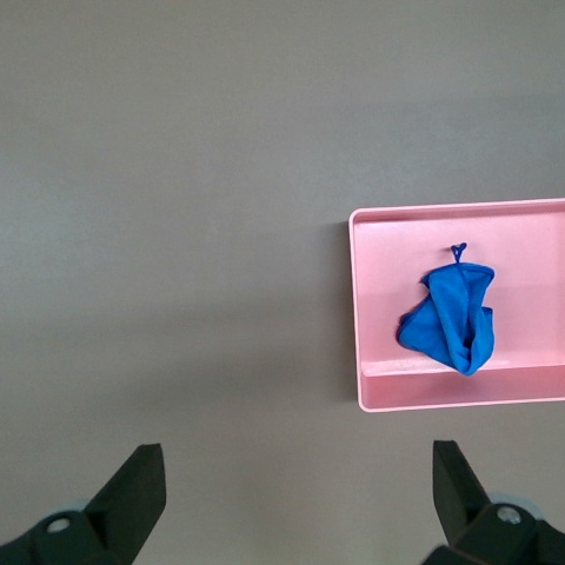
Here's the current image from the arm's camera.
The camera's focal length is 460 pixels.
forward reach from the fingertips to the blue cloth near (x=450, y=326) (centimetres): 40
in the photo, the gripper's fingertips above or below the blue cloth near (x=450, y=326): below
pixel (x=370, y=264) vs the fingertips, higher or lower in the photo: higher
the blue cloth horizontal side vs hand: right
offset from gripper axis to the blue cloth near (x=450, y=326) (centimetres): right 17, down 4
